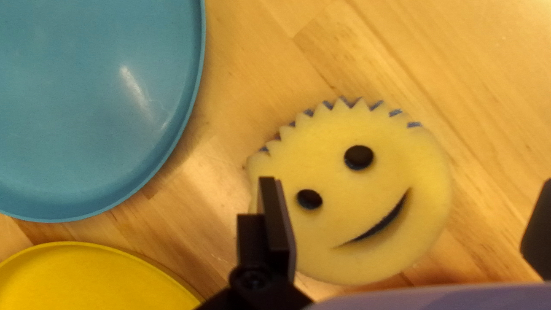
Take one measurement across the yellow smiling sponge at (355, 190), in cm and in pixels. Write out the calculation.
Physical span ≈ 9.6 cm
Edge pixels: (297, 116), (412, 262)
Span in pixels = sqrt((412 - 297)^2 + (262 - 116)^2) = 186 px
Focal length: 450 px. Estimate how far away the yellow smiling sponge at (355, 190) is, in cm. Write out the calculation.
Depth = focal length * physical span / span in pixels = 450 * 9.6 / 186 = 23.2 cm
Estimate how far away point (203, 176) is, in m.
0.30
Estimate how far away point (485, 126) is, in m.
0.24
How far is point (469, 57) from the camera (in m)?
0.24
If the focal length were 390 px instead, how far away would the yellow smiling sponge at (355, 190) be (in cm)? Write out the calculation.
Depth = focal length * physical span / span in pixels = 390 * 9.6 / 186 = 20.1 cm
